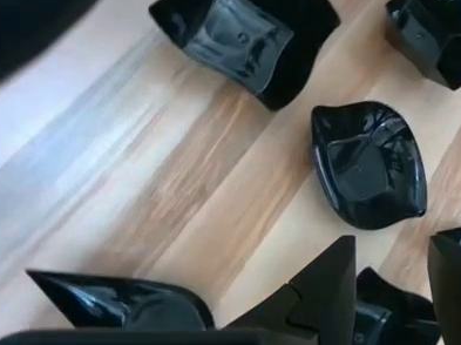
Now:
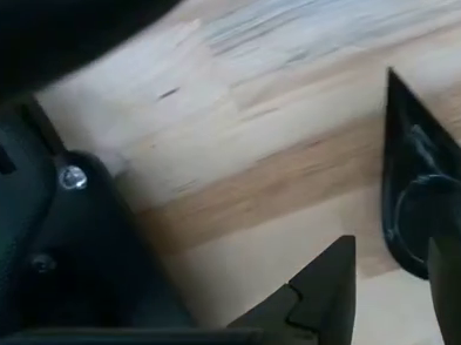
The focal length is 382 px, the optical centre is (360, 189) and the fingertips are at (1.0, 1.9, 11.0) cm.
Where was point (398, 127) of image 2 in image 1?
[73, 298]
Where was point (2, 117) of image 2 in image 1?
out of view
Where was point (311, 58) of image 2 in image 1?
out of view
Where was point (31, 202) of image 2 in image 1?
out of view
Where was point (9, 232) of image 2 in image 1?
out of view
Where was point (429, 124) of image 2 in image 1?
[98, 280]
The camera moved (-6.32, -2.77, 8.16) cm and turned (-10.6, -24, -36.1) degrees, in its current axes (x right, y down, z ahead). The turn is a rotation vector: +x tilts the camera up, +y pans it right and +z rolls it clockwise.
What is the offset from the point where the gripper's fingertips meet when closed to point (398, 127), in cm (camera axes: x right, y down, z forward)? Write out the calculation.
Same point in image 1: (73, 298)
Lens distortion: small
With the camera's turn undone = (73, 298) rotated by (10.6, 24, 36.1) degrees = (277, 105)
Shift in x = 277 - 398 = -121 px
Pixels from centre = 277 - 360 = -83 px
Depth = (focal length * move right - pixels from centre * move ahead) / shift = (382 * (-6.32) - (-83) * 8.16) / (-121) = (-2414.24 - (-677.28)) / (-121) = -1736.96 / (-121) = 14.4 cm
Right of the camera = (x - centre x) * depth / focal length = (398 - 360) * 14.4 / 382 = 1.4 cm
Down from the camera = (y - centre y) * depth / focal length = (127 - 189) * 14.4 / 382 = -2.3 cm
From the fingertips = (right, down, depth) - fingertips = (1.4, -2.3, 14.4) - (1.0, 1.9, 11.0) = (0.4, -4.2, 3.4) cm
Between the fingers? no
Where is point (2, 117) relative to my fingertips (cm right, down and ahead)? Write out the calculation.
Same point in image 1: out of view, so can't triangulate
Estimated depth ~ 13.1 cm
Right of the camera = (x - centre x) * depth / focal length = (2 - 360) * 13.1 / 382 = -12.3 cm
Down from the camera = (y - centre y) * depth / focal length = (117 - 189) * 13.1 / 382 = -2.5 cm
From the fingertips = (right, down, depth) - fingertips = (-12.3, -2.5, 13.1) - (1.0, 1.9, 11.0) = (-13.3, -4.4, 2.1) cm
Between the fingers? no
